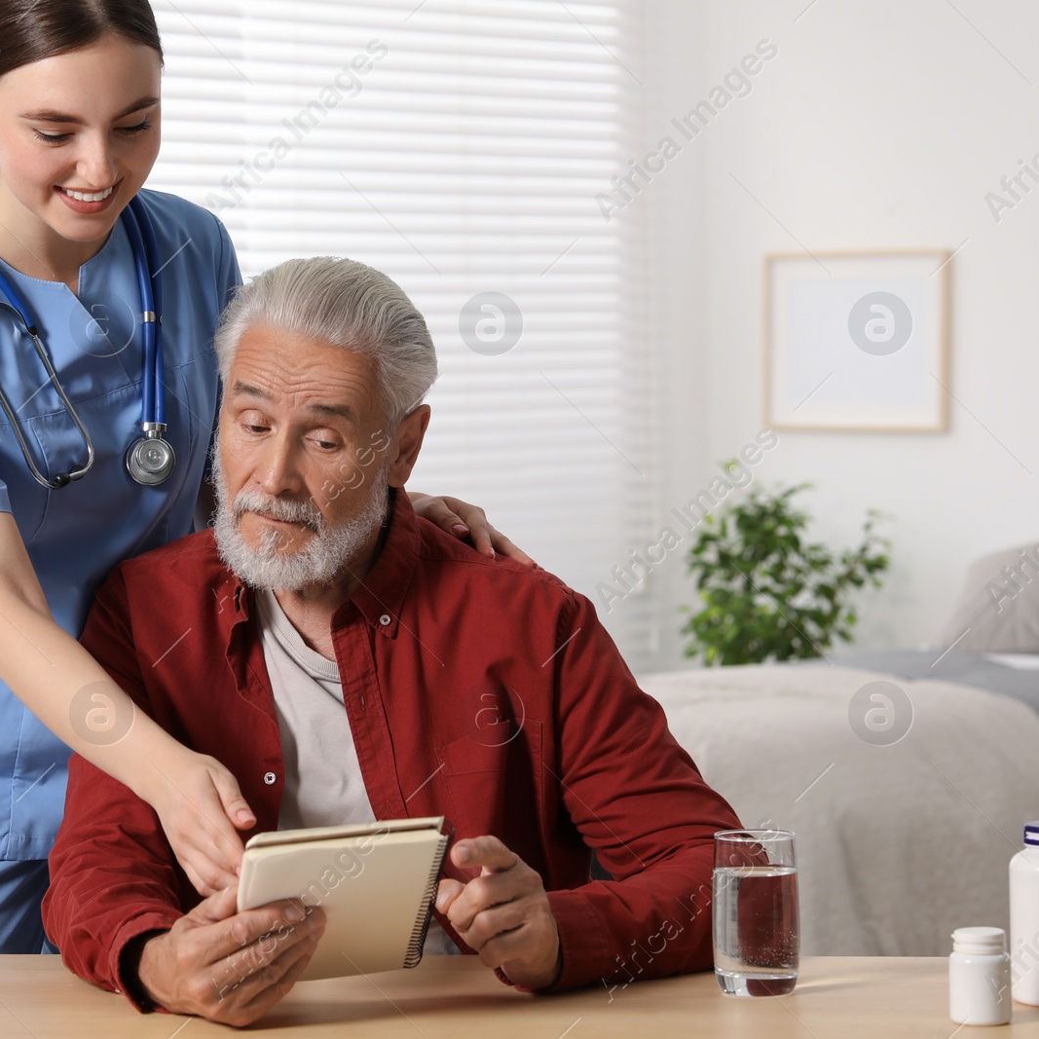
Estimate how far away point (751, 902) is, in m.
1.394
